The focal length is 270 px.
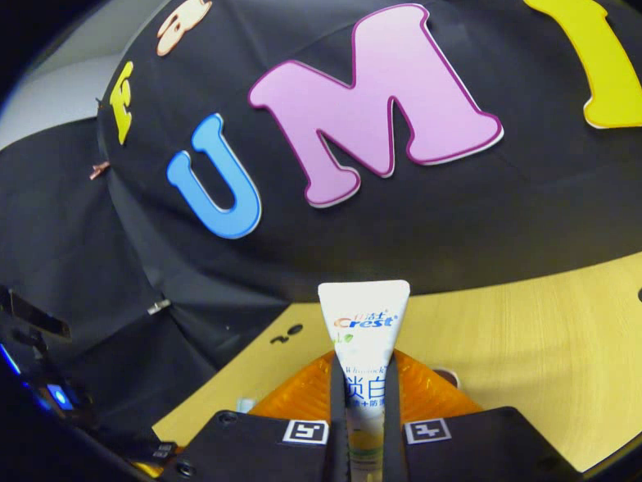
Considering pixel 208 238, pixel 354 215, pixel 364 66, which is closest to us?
pixel 364 66

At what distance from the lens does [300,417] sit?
0.07 metres

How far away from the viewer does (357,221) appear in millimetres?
499

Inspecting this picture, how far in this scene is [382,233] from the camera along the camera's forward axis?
1.606 ft

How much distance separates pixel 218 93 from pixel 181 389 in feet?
4.04

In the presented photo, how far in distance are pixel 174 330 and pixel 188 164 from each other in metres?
0.77

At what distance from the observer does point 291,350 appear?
65.7 cm

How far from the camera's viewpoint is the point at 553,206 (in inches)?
11.35

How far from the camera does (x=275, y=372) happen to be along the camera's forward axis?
585mm

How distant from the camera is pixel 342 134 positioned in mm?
396

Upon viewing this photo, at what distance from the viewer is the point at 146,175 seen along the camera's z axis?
74.8 cm

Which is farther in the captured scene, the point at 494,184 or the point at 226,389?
the point at 226,389

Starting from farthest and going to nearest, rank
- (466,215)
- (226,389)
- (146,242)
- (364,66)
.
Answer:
(146,242) > (226,389) > (466,215) > (364,66)

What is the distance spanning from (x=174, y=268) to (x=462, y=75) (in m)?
1.12

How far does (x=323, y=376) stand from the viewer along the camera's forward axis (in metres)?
0.11

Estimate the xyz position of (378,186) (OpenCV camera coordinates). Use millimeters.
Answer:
(96, -104, 426)

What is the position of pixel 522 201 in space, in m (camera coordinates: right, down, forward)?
(0.308, -0.069, 0.317)

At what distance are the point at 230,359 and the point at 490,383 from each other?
3.420 ft

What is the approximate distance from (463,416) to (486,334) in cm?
39.0

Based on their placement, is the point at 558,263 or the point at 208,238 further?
the point at 208,238

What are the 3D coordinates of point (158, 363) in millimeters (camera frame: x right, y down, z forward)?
(-717, 583, 847)

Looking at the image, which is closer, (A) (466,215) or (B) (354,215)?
(A) (466,215)

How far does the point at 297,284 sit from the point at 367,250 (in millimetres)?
305
